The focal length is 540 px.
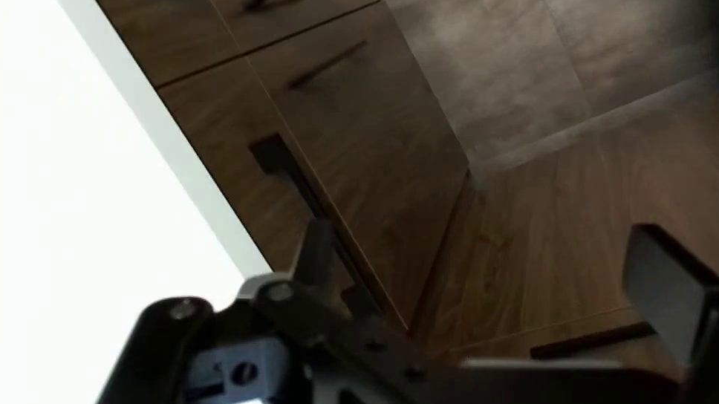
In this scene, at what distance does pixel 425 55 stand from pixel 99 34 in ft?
2.83

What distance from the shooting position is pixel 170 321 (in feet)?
0.35

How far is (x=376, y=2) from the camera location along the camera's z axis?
102.9 centimetres

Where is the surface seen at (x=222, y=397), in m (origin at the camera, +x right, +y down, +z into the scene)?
(-0.029, 0.041, 0.116)

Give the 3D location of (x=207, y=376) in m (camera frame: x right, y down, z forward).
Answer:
(-0.030, 0.034, 0.109)

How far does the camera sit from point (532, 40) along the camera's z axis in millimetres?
1108

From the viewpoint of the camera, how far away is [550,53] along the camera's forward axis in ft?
3.64

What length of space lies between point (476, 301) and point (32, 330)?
0.52 m

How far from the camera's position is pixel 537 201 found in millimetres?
922

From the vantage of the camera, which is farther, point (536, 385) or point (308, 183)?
point (308, 183)

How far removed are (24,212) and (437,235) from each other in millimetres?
572

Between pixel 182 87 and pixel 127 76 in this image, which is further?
pixel 182 87

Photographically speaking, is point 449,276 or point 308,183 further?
point 449,276

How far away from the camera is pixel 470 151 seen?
1252 mm

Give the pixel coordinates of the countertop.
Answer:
(45, 213)

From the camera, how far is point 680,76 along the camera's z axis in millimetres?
1050

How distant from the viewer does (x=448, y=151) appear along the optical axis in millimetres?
1074

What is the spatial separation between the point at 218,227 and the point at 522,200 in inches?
25.46

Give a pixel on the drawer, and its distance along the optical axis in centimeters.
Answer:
(252, 194), 52.1 centimeters
